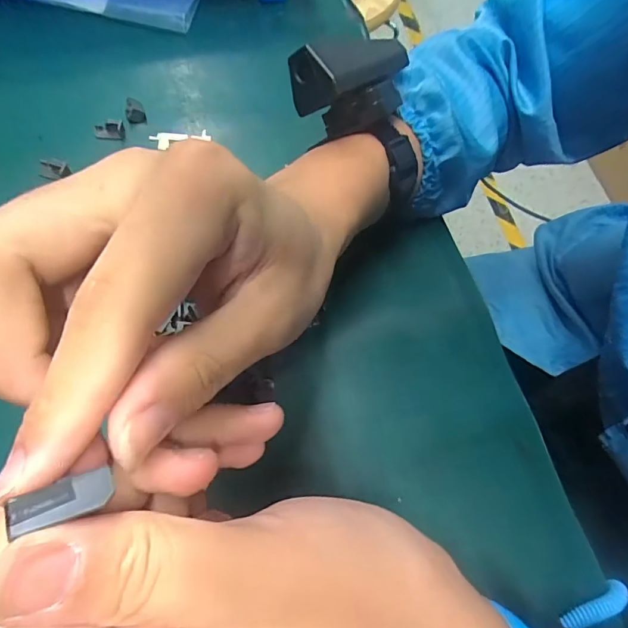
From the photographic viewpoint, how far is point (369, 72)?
23.0 centimetres

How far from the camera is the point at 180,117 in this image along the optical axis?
33.2 cm

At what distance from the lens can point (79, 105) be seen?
1.069 feet

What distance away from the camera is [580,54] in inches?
10.59

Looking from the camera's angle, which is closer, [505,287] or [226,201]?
[226,201]

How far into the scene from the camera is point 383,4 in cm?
84.6

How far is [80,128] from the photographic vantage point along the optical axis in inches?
12.52

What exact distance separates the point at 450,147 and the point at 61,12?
0.342 metres

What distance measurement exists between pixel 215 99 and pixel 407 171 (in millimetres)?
177

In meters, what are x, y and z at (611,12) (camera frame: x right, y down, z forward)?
(0.168, -0.170, 0.244)

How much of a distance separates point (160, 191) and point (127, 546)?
90 mm

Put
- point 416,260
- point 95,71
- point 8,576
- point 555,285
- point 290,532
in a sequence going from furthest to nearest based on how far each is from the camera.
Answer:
point 555,285
point 95,71
point 416,260
point 290,532
point 8,576

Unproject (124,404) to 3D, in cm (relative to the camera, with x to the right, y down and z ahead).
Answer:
(-4.8, 2.3, 11.4)

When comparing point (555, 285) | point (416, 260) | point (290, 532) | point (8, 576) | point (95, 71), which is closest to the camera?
point (8, 576)

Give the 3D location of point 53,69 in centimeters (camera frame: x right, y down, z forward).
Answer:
(-20.3, -19.1, 34.4)

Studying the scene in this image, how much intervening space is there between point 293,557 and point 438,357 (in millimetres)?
190

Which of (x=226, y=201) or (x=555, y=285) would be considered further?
(x=555, y=285)

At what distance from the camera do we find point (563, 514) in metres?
0.262

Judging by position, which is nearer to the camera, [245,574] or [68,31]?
[245,574]

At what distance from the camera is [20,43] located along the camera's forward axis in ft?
1.163

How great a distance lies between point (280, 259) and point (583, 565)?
9.65 inches

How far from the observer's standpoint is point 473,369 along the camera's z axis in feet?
0.926

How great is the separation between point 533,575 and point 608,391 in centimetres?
14.4
